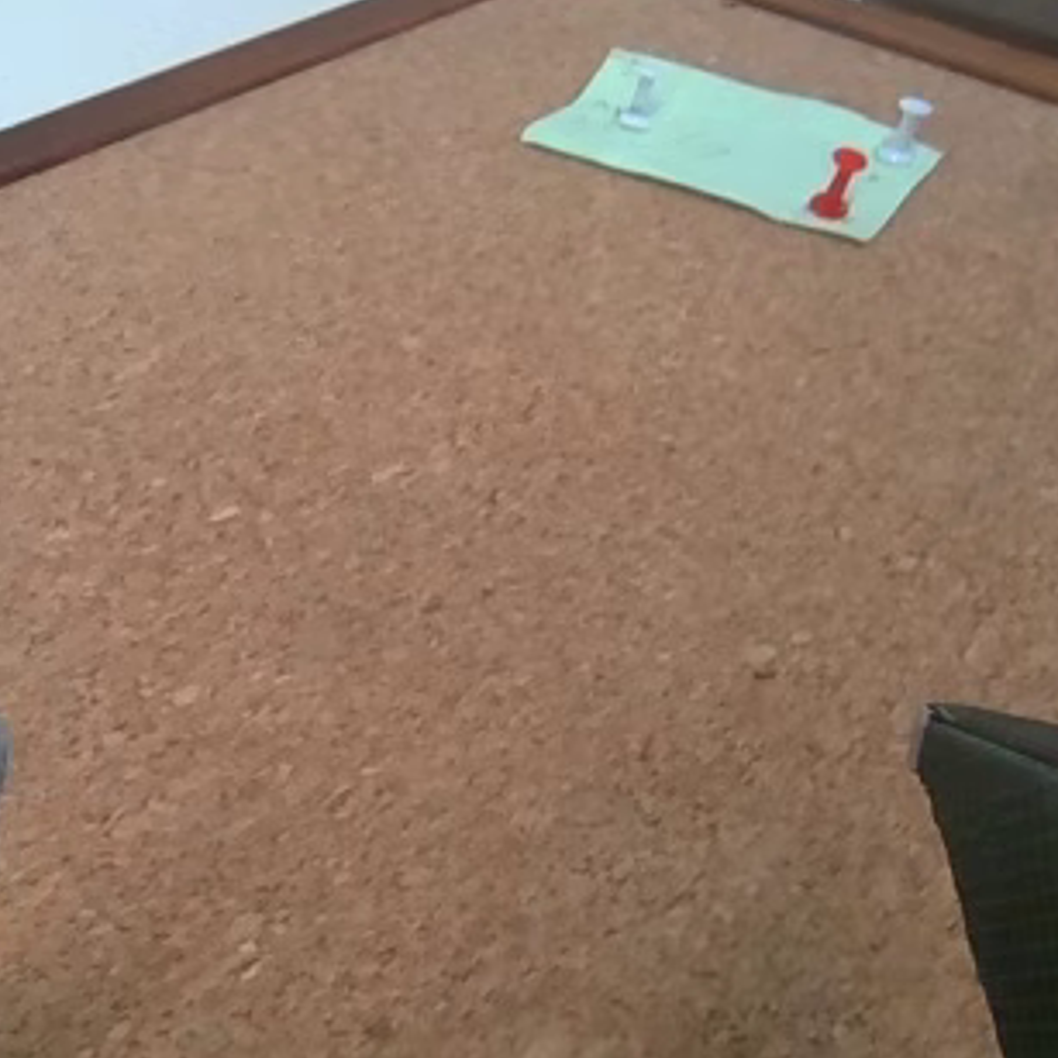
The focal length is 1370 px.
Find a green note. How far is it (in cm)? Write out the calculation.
Location: (725, 139)
Edge pixels: (583, 95), (906, 192)
Span in the image = √((906 - 583)² + (192 - 95)²) = 337 px
Actual span ≈ 7.2 cm
Depth = focal length · actual span / span in the image = 1370 · 7.2 / 337 = 29.3 cm
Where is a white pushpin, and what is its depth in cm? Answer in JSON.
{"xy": [901, 149], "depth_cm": 27.8}
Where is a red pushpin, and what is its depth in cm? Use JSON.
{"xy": [832, 201], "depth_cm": 26.1}
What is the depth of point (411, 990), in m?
0.142
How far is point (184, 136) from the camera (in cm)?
28.3
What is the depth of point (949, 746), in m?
0.095
